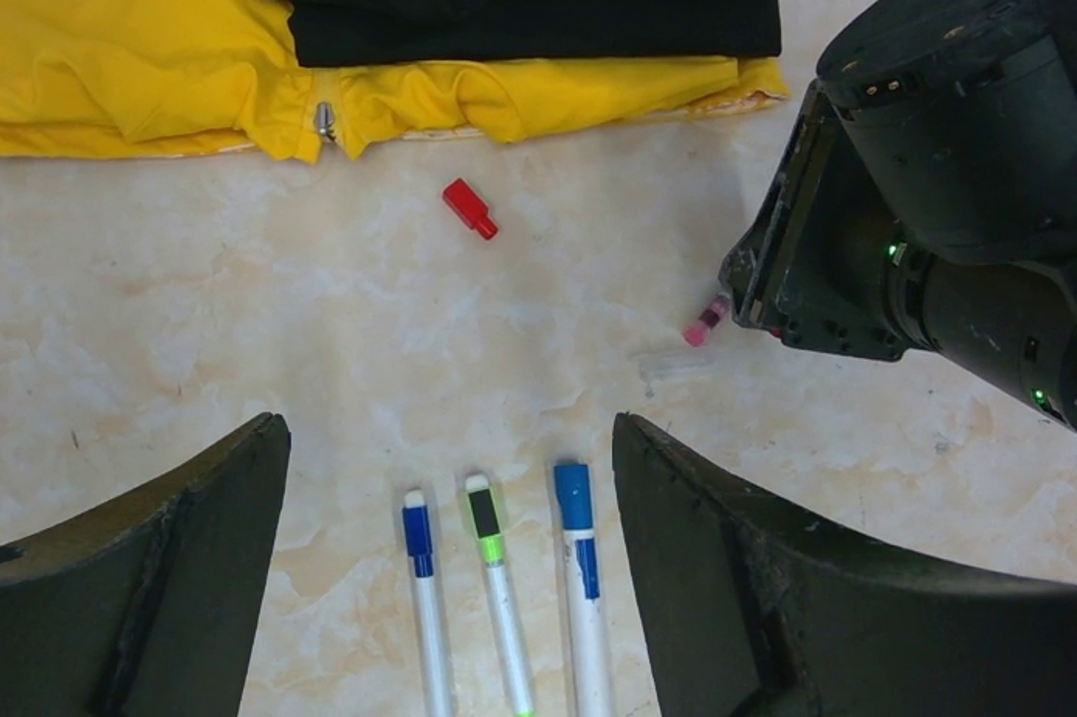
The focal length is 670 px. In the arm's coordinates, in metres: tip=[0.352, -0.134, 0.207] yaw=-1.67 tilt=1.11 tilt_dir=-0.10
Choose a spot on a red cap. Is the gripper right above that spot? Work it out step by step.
Red cap: at (464, 202)
Going straight down, the gripper lands at: (447, 474)
Gap right in the image ≈ 0.007 m
Gap up in the image ≈ 0.137 m
Image right, in the arm's axes = (cos(yaw), sin(yaw)) = (cos(-1.67), sin(-1.67)) = (-0.099, -0.995)
Image up, in the arm's axes = (-sin(yaw), cos(yaw)) = (0.995, -0.099)
Move = gap right · image right + gap up · image up = 0.007 · (-0.099, -0.995) + 0.137 · (0.995, -0.099) = (0.136, -0.021) m
Target = tip + move = (0.352, -0.134) + (0.136, -0.021) = (0.488, -0.155) m
Distance to move = √(0.136² + (-0.021)²) = 0.138 m
Lined up (within 0.02 m)? 0.138 ≥ 0.02, so no
